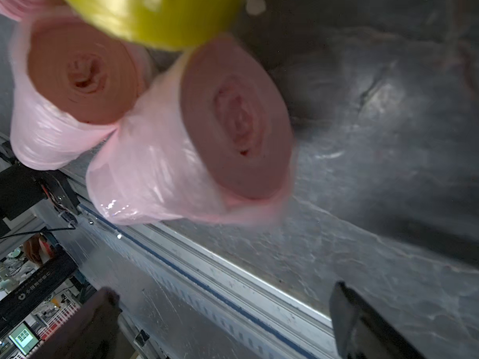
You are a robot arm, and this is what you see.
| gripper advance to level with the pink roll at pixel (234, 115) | 1.7cm |
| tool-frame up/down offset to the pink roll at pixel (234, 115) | 5.9cm up |
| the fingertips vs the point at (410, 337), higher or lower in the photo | higher |
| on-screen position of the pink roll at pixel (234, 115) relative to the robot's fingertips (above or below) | above |
